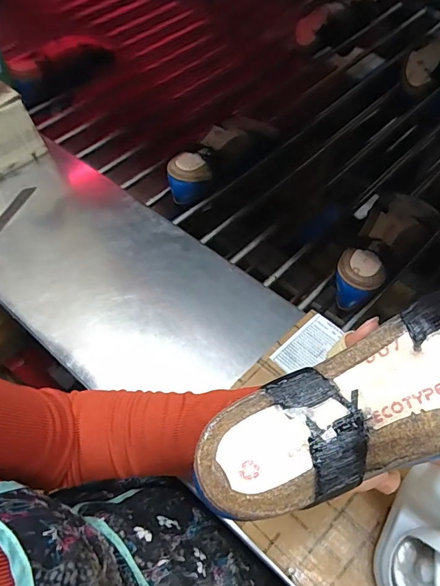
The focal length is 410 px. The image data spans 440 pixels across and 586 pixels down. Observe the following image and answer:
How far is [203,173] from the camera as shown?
2.245ft

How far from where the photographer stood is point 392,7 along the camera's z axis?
42.32 inches

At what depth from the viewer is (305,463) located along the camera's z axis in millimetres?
189

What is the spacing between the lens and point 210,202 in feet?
2.41

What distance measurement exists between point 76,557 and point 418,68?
99.0 centimetres

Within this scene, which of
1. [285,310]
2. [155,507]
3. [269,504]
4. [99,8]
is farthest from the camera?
[99,8]

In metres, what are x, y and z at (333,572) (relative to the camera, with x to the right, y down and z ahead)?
(0.099, 0.245, 0.313)

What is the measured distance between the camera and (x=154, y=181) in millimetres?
784

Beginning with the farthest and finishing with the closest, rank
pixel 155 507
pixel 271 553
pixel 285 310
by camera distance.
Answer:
1. pixel 285 310
2. pixel 155 507
3. pixel 271 553

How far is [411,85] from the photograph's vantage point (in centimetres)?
84.8

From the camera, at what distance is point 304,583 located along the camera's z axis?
0.31m

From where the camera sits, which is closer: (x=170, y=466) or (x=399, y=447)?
(x=399, y=447)

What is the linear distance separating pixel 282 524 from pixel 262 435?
0.677 feet

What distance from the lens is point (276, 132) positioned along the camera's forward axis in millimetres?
780

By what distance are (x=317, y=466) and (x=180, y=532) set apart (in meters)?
0.29

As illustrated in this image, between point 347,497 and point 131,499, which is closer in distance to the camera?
point 347,497

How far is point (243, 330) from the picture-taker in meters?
0.48

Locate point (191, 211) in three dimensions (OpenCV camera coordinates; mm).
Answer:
(-41, -126, 704)

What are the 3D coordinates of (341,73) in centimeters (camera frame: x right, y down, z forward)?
(26.1, -44.8, 89.3)

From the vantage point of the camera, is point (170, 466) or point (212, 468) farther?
point (170, 466)

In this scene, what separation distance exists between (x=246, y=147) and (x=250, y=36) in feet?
1.70

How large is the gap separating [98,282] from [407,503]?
0.44 meters

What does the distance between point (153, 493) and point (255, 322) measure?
0.23m
